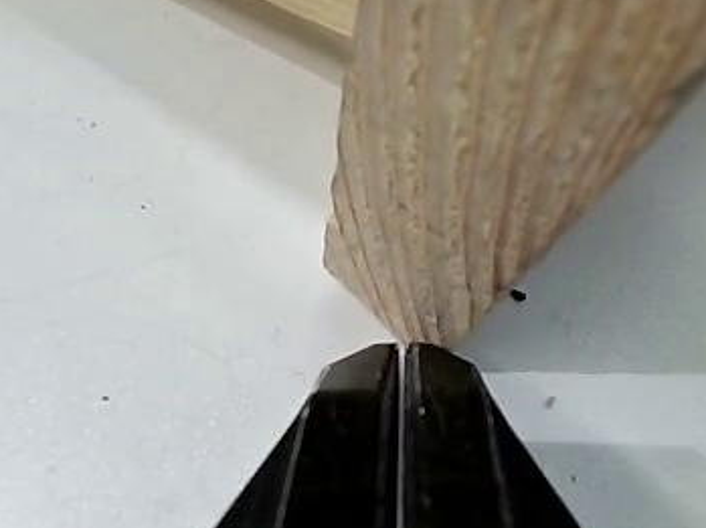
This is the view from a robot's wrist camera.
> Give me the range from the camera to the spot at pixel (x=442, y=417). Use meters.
0.072 meters
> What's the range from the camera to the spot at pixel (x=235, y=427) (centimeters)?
9.9 centimeters
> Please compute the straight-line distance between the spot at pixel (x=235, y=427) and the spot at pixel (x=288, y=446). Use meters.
0.031 meters
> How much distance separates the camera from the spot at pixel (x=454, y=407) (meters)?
0.073 meters
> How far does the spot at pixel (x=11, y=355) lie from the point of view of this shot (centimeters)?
10.4 centimeters
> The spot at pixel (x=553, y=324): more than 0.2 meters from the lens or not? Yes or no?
no
